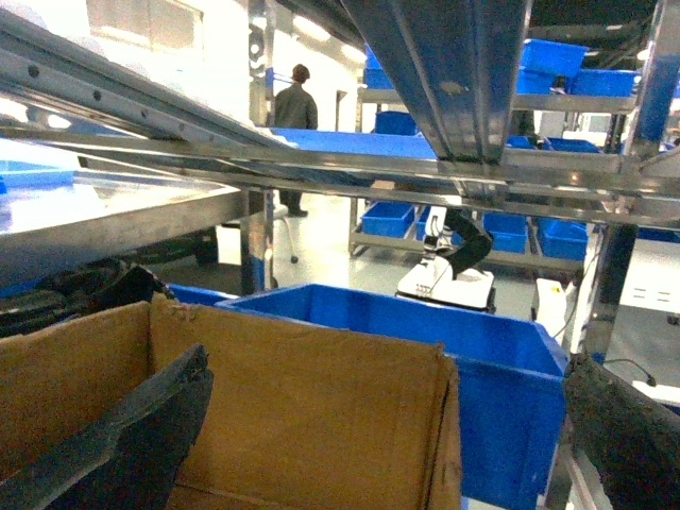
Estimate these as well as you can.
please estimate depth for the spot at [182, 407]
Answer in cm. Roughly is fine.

8

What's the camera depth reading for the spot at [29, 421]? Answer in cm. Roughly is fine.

35

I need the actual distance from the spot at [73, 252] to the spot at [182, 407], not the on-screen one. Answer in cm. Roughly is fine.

58

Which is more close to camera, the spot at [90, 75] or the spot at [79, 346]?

spot at [90, 75]

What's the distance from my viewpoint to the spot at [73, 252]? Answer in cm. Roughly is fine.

56

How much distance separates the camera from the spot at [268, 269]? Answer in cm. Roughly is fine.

99

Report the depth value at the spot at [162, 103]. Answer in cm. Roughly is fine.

33

